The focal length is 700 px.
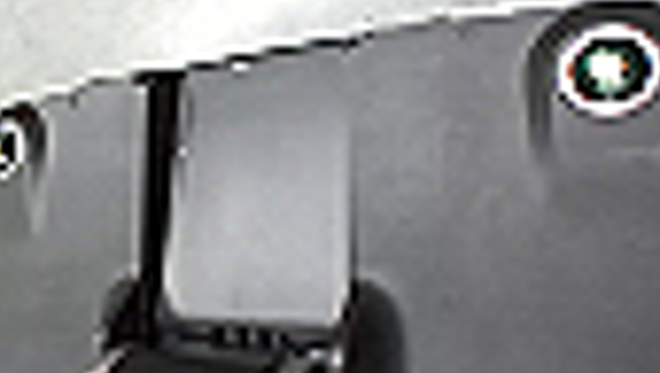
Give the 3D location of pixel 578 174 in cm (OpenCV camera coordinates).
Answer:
(15.1, -0.9, 47.4)

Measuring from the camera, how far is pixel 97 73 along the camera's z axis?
97.9 centimetres

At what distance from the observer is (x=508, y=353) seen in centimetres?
47.6

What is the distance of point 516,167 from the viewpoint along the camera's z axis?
48.8 centimetres

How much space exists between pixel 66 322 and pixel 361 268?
11.70 inches

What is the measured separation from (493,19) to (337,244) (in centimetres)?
20.2

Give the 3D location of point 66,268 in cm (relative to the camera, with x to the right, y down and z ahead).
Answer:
(-24.9, 7.9, 64.1)

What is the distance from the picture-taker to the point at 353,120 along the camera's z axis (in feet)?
1.77

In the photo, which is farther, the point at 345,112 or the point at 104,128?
the point at 104,128

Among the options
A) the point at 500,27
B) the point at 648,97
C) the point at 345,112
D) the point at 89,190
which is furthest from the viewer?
the point at 89,190

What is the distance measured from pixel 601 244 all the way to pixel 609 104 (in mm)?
85

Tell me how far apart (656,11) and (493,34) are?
0.09 metres

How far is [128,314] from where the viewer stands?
60.1 centimetres

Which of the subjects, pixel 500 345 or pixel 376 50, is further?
pixel 376 50

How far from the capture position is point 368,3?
2.699ft

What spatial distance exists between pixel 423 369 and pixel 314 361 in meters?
0.07

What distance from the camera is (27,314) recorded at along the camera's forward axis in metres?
0.66

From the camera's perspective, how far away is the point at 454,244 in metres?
0.49

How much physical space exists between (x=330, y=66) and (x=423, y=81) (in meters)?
0.11

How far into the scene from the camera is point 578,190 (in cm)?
47.3

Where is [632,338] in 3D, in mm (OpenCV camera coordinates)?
(172, 87, 456)

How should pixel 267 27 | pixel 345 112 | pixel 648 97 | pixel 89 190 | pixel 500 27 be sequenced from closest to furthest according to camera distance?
pixel 648 97 < pixel 500 27 < pixel 345 112 < pixel 89 190 < pixel 267 27

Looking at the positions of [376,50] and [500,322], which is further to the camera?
[376,50]
